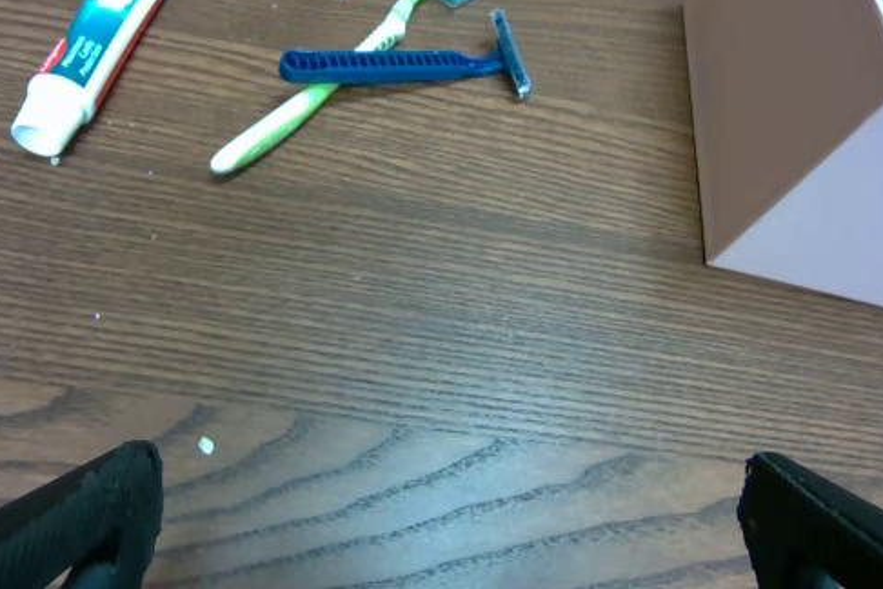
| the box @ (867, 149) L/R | right |
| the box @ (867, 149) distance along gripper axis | 11 cm |
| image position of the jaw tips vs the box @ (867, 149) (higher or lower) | lower |
